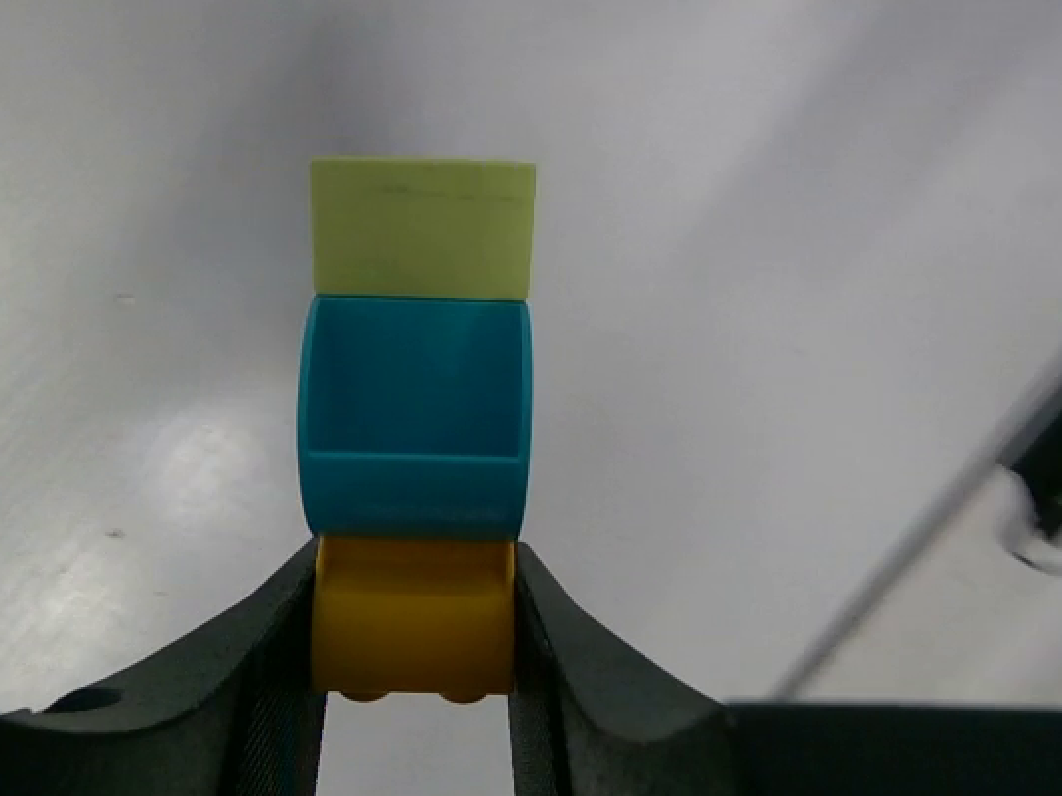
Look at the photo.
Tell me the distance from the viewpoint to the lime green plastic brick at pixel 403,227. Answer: 4.1 in
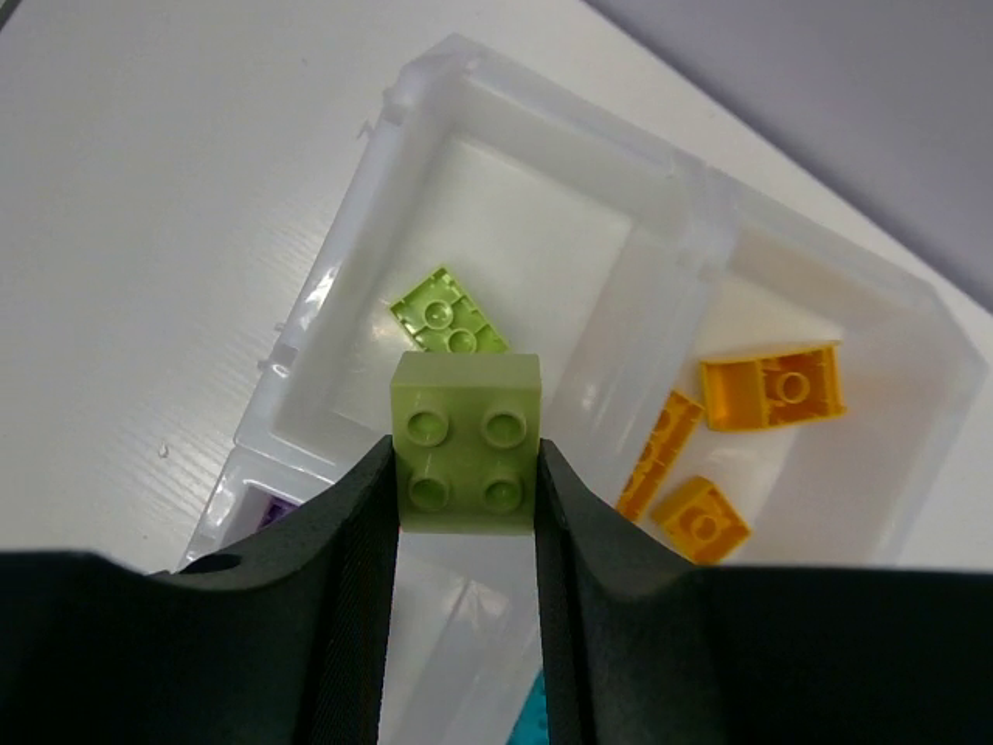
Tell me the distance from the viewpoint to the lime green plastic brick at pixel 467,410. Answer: 5.1 in
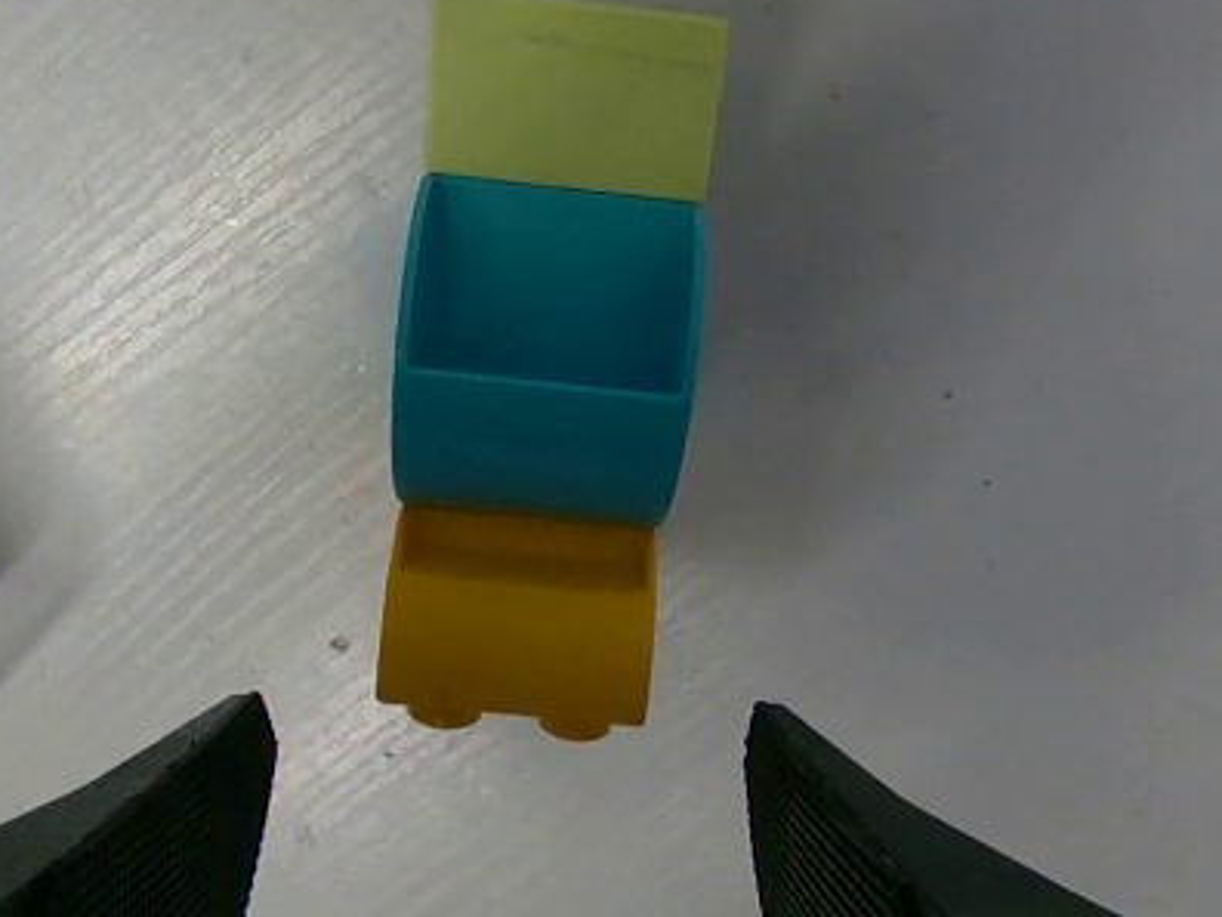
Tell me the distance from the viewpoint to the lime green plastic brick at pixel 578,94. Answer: 5.1 in
